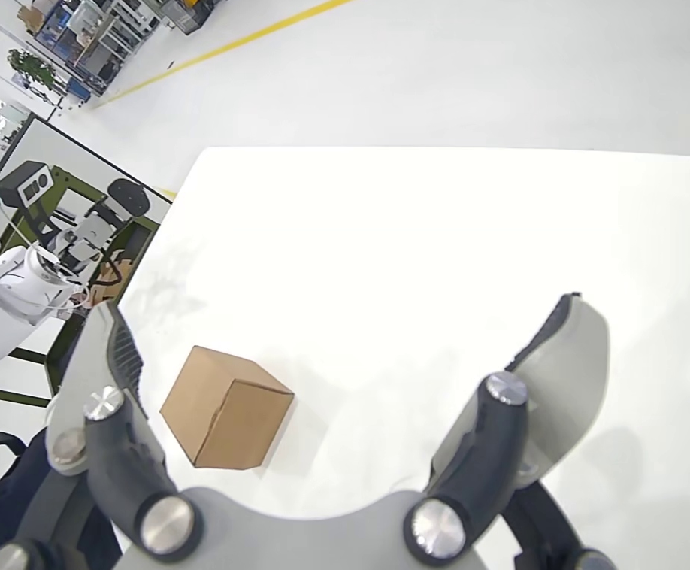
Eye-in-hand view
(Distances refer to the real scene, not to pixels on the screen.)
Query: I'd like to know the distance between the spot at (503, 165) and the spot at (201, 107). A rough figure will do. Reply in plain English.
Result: About 2.8m, straight-line.
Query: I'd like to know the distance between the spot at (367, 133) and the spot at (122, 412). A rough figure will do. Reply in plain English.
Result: About 1.5m, straight-line.
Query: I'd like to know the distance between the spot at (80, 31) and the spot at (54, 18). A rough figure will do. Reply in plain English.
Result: About 0.4m, straight-line.
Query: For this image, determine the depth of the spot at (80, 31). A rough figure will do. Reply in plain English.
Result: About 3.6m.
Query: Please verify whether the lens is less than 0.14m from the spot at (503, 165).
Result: no
